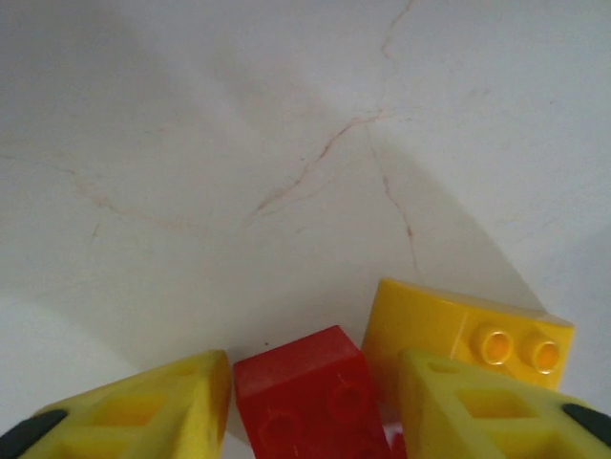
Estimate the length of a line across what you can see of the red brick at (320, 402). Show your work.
Physical size ≈ 3.1 cm
Edges: (242, 423), (373, 389)
Size in pixels = sqrt((373 - 242)^2 + (423 - 389)^2) = 135 px
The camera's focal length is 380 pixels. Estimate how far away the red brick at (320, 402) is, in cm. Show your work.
Distance from the camera = focal length * physical size / size in pixels = 380 * 3.1 / 135 = 8.7 cm
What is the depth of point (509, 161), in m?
0.113
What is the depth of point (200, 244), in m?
0.095
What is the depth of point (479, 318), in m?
0.094
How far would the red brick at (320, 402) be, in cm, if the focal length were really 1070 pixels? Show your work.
Distance from the camera = focal length * physical size / size in pixels = 1070 * 3.1 / 135 = 24.6 cm
